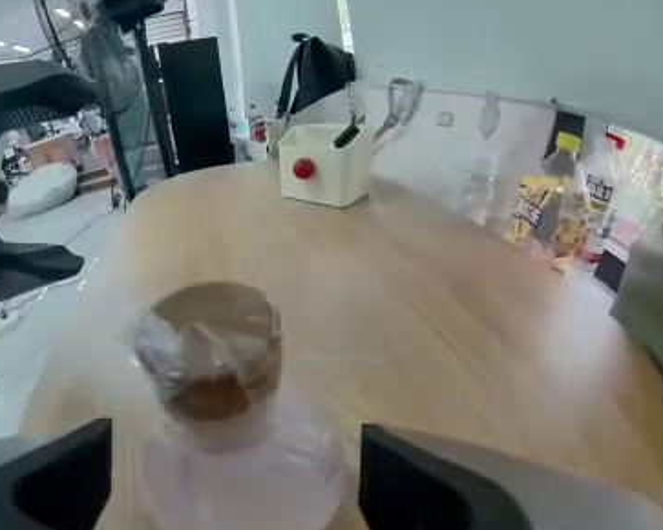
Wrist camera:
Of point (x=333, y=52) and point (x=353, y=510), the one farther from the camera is point (x=333, y=52).
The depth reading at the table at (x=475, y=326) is 217 millimeters.
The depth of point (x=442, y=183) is 523 millimeters.
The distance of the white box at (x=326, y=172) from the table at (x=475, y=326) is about 282 millimeters.
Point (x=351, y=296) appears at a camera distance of 231 millimeters.
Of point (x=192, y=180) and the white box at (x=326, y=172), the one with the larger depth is point (x=192, y=180).
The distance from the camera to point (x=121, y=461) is 90 millimeters.
